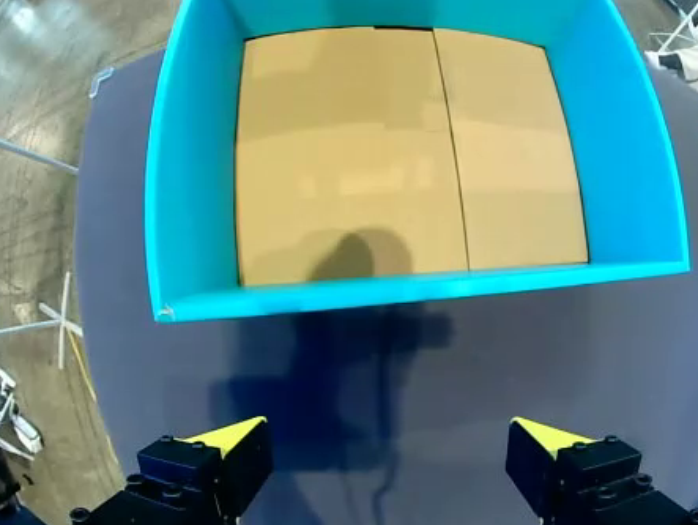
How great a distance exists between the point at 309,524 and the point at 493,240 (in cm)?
36.9

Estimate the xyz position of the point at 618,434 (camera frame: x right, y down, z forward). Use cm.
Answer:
(34.7, 21.8, 28.3)

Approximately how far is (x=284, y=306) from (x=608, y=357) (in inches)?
14.37

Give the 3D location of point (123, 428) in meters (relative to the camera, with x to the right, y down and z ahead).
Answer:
(-0.284, 0.187, 0.301)

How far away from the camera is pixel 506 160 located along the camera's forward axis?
0.978ft

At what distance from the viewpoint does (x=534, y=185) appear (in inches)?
11.67

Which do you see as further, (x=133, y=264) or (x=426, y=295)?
(x=133, y=264)

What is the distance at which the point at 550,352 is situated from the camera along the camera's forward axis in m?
0.292

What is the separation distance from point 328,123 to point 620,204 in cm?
29.0

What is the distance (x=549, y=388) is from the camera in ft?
0.951

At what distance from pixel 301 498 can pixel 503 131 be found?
17.56 inches

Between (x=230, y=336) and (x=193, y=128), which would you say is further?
(x=230, y=336)

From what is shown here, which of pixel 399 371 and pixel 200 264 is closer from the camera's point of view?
pixel 200 264

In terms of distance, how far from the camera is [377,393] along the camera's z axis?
0.295 meters

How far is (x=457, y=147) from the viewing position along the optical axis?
30.0 centimetres

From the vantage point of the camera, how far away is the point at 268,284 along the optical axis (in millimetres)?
297

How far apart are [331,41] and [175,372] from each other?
1.257ft

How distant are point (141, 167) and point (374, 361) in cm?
32.6

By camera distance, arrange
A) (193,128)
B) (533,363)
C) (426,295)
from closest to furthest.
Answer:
(426,295)
(193,128)
(533,363)

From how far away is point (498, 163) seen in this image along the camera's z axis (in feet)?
0.979

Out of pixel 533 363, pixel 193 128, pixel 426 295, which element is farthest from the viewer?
pixel 533 363

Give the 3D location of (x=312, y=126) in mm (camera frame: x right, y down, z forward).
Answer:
(-37, -131, 303)

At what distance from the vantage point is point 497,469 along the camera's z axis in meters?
0.288
